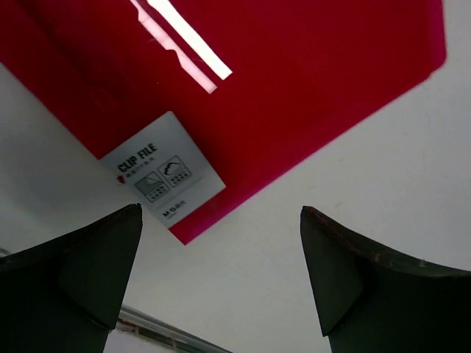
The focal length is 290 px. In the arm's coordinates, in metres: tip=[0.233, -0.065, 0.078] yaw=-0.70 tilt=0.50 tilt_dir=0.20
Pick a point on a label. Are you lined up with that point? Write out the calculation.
Label: pixel (160, 163)
Spot straight below the gripper: (196, 166)
Error right in the image ~ -0.022 m
Error up in the image ~ 0.006 m
Image right, in the arm's axes = (cos(yaw), sin(yaw)) = (cos(-0.70), sin(-0.70)) = (0.765, -0.644)
Image up, in the arm's axes = (-sin(yaw), cos(yaw)) = (0.644, 0.765)
Move = error right * image right + error up * image up = -0.022 * (0.765, -0.644) + 0.006 * (0.644, 0.765) = (-0.013, 0.019) m
Target = tip + move = (0.233, -0.065) + (-0.013, 0.019) = (0.220, -0.046) m
Length of the move = sqrt((-0.013)**2 + 0.019**2) = 0.023 m
Lined up (within 0.02 m)? 0.023 >= 0.02, so no
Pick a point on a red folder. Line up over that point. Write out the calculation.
Red folder: pixel (314, 65)
Spot straight below the gripper: (196, 166)
Error right in the image ~ 0.085 m
Error up in the image ~ 0.060 m
Image right, in the arm's axes = (cos(yaw), sin(yaw)) = (cos(-0.70), sin(-0.70)) = (0.765, -0.644)
Image up, in the arm's axes = (-sin(yaw), cos(yaw)) = (0.644, 0.765)
Move = error right * image right + error up * image up = 0.085 * (0.765, -0.644) + 0.060 * (0.644, 0.765) = (0.104, -0.009) m
Target = tip + move = (0.233, -0.065) + (0.104, -0.009) = (0.337, -0.074) m
Length of the move = sqrt(0.104**2 + (-0.009)**2) = 0.104 m
Lined up to begin with (within 0.02 m)? 0.104 >= 0.02, so no
